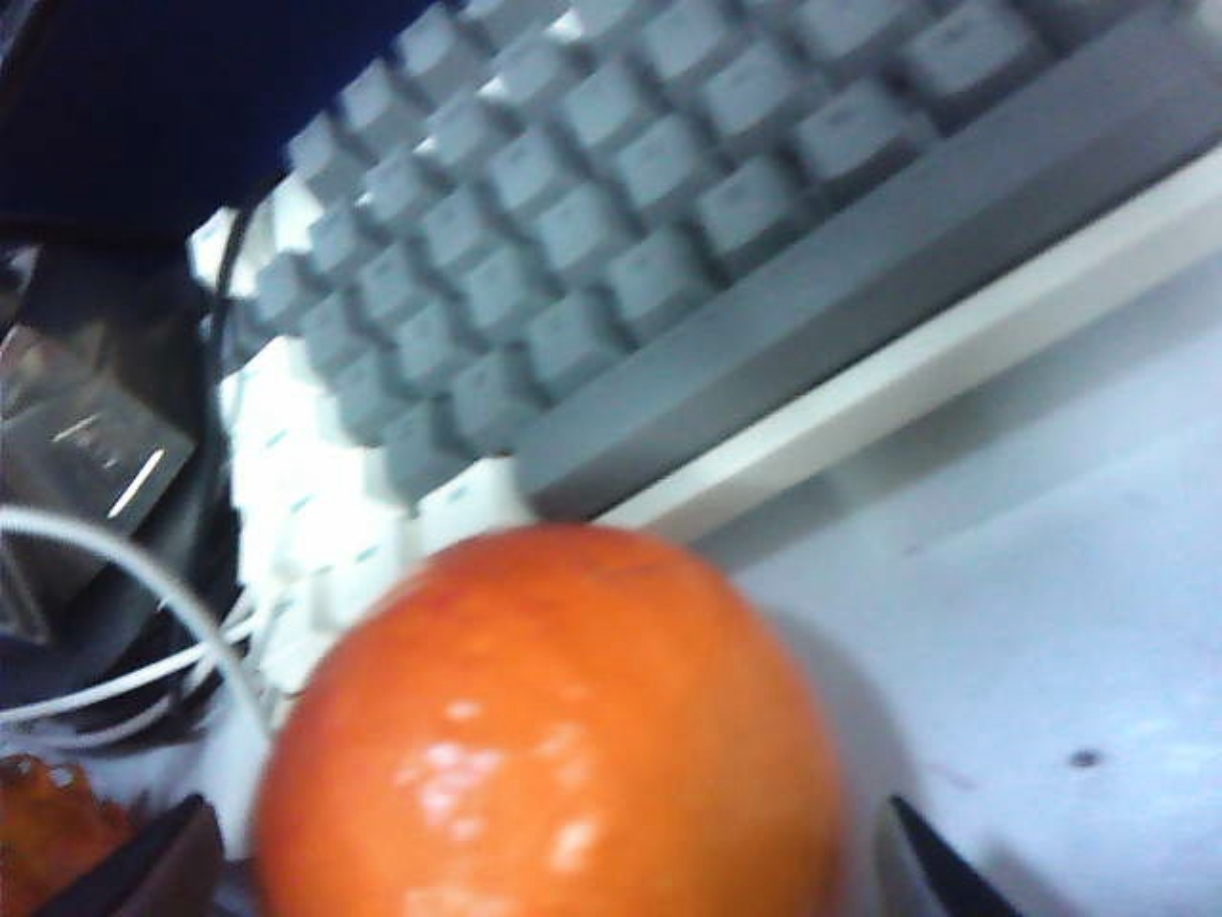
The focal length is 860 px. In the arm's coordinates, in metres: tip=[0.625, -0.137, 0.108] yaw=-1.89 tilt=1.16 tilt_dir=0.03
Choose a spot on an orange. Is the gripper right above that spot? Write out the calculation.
Orange: pixel (556, 726)
Where the gripper would land: (542, 808)
Offset right in the image: about 0.012 m
Offset up in the image: about 0.005 m
Image right, in the arm's axes = (cos(yaw), sin(yaw)) = (cos(-1.89), sin(-1.89)) = (-0.314, -0.949)
Image up, in the arm's axes = (-sin(yaw), cos(yaw)) = (0.949, -0.314)
Move = offset right * image right + offset up * image up = 0.012 * (-0.314, -0.949) + 0.005 * (0.949, -0.314) = (0.001, -0.013) m
Goal = tip + move = (0.625, -0.137) + (0.001, -0.013) = (0.626, -0.150) m
Length of the move = sqrt(0.001^2 + (-0.013)^2) = 0.013 m
Lined up (within 0.02 m)? 0.013 < 0.02, so yes
